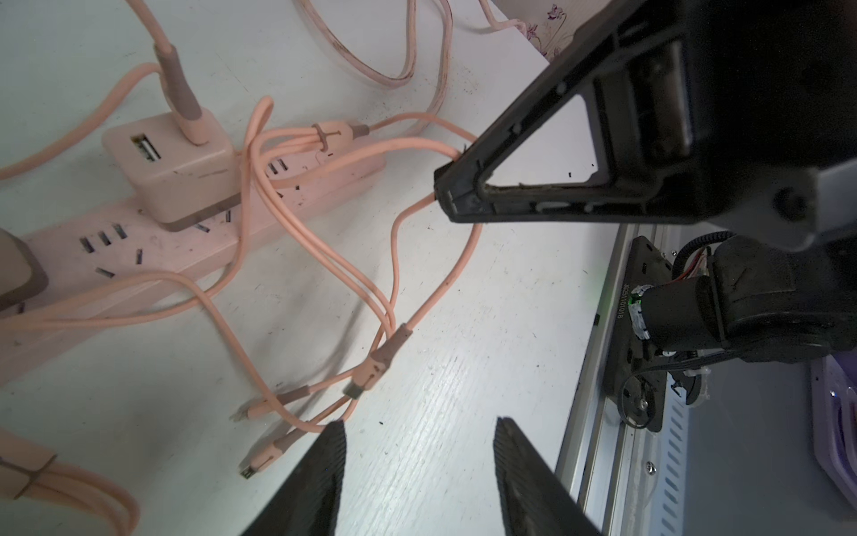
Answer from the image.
1. Which half of the picture (left or right) would you mask so that the smooth pink power strip near (x=180, y=246) disappears?
a. left b. right
a. left
2. If the image were mistakenly rotated a full 360 degrees, which side of centre would the charger block near (x=172, y=170) land on, right or left?
a. left b. right
a. left
3. Which border of the image, right or left, is nearer to the smooth pink power strip near (x=180, y=246)?
a. left b. right
a. left
